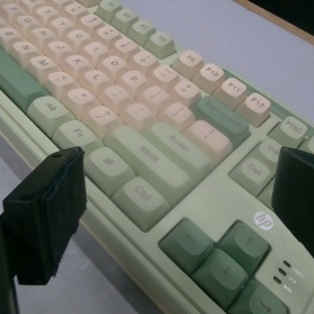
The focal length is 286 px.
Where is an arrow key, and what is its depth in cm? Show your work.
Position in the image: (214, 255)
Edges: (208, 291), (236, 263)
Apparent span = √((236 - 208)² + (291 - 263)²) = 40 px
Actual span ≈ 1.6 cm
Depth = focal length × actual span / apparent span = 286 × 1.6 / 40 = 11.4 cm
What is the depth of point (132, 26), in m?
0.214
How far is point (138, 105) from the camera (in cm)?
16.7
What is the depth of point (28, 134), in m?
0.149
